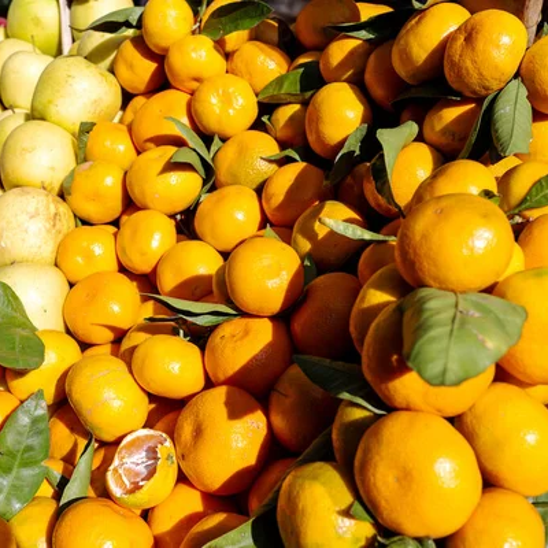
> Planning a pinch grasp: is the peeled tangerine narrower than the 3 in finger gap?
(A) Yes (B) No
A
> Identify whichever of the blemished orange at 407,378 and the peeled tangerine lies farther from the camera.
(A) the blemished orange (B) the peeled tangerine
B
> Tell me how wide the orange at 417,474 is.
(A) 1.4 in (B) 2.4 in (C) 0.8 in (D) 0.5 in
B
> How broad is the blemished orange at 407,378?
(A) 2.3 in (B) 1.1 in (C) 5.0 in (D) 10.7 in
A
